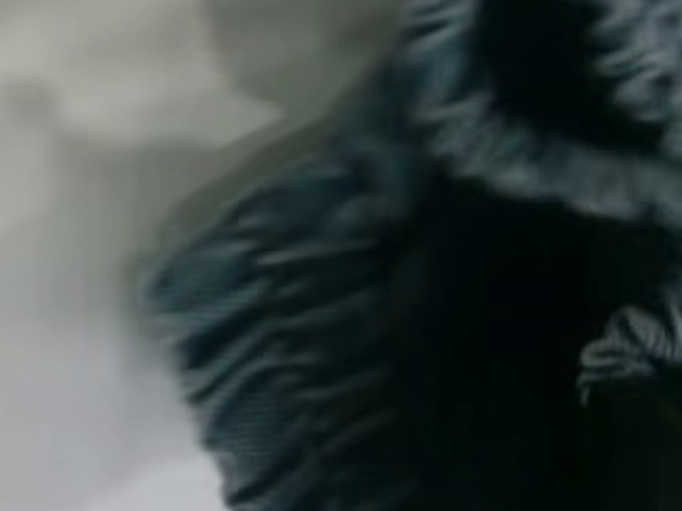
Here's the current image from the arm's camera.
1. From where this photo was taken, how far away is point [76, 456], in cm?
16.3cm
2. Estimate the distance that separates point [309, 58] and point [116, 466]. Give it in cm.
8.0cm
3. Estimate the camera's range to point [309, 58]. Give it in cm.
17.2cm
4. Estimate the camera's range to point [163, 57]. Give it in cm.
15.4cm
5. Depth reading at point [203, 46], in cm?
15.8cm
